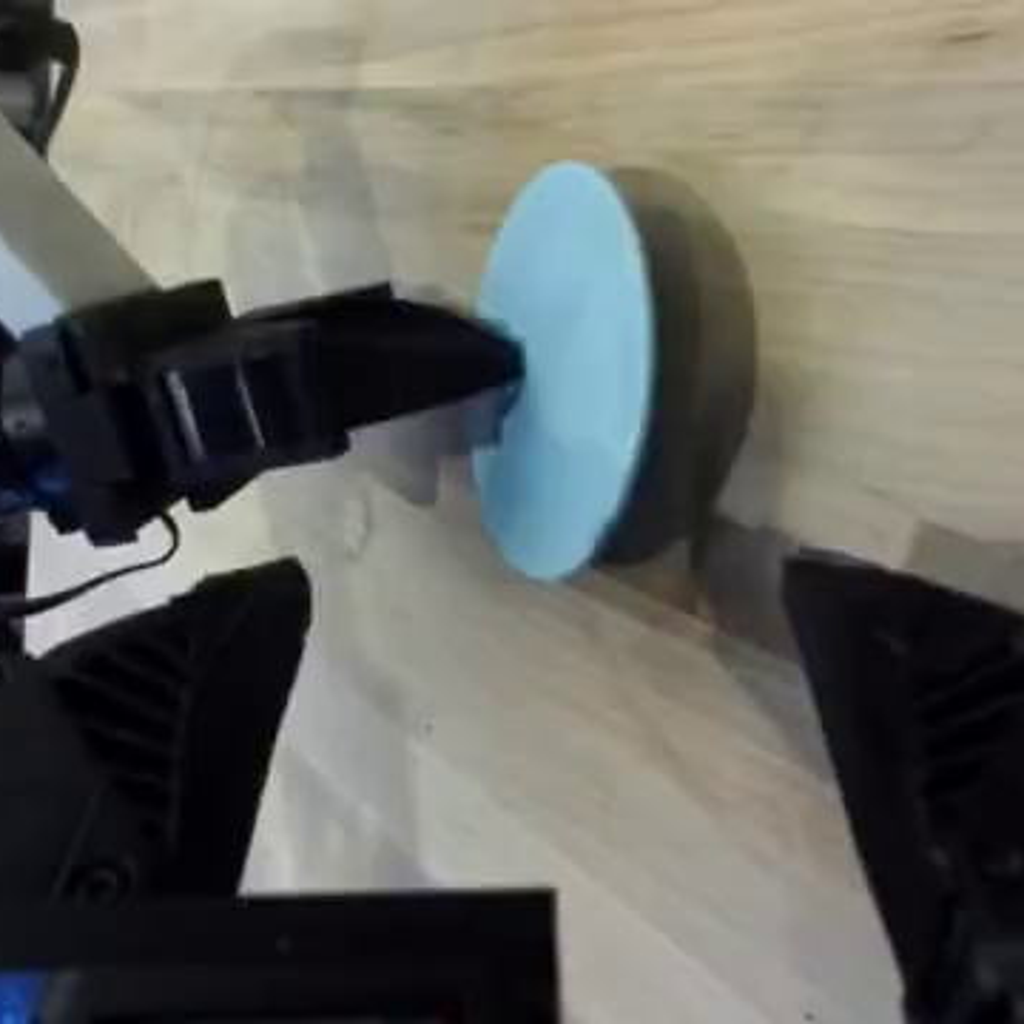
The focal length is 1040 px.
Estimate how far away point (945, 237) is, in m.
0.225
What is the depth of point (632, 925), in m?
0.301
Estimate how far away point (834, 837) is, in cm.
24.8
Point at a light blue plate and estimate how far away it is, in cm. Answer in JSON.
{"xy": [567, 285], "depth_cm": 29.0}
